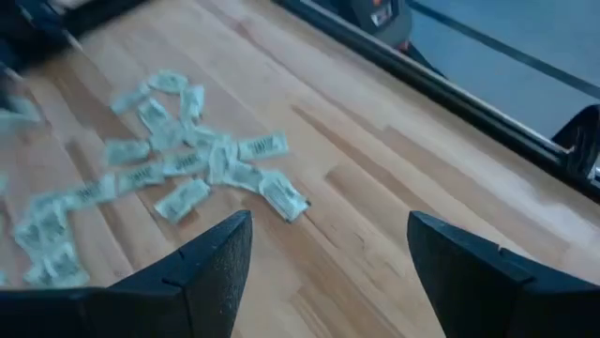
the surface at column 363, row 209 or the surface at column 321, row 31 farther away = The surface at column 321, row 31
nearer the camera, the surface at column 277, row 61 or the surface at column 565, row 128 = The surface at column 565, row 128
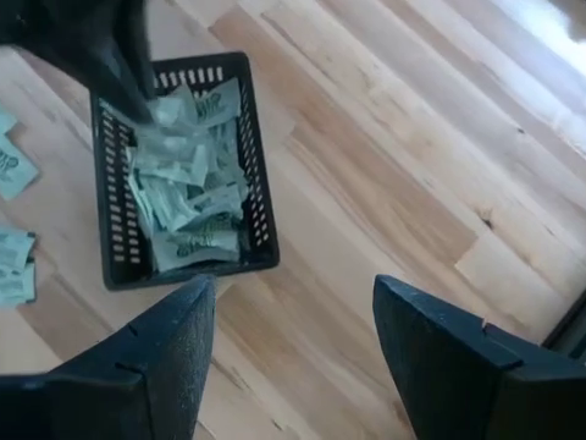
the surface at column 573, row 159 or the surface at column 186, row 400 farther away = The surface at column 573, row 159
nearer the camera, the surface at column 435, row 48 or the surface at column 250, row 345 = The surface at column 250, row 345
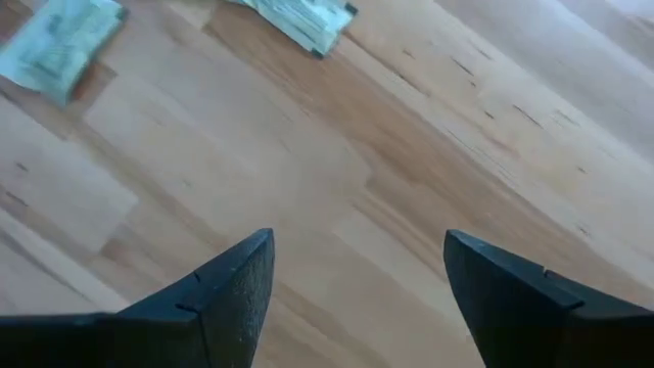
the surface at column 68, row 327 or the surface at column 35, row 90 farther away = The surface at column 35, row 90
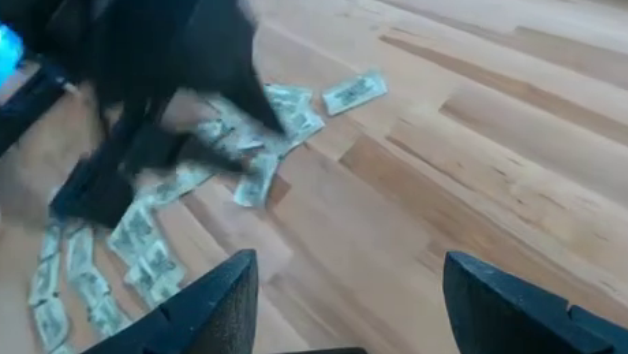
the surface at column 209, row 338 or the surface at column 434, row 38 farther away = The surface at column 434, row 38
